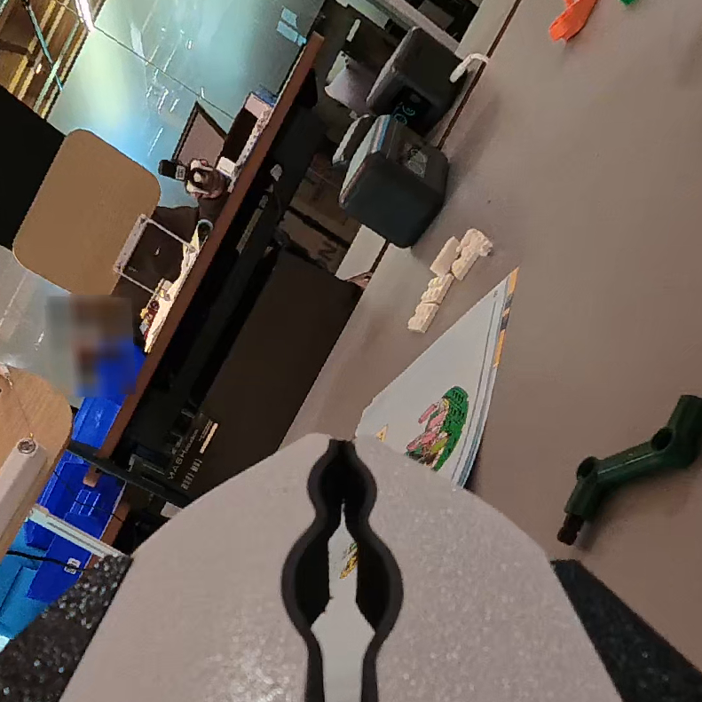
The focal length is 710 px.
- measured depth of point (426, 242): 19.6 in
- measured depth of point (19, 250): 66.5 in
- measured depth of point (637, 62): 13.1 in
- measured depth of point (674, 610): 5.6 in
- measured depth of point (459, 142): 22.3 in
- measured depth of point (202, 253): 70.7 in
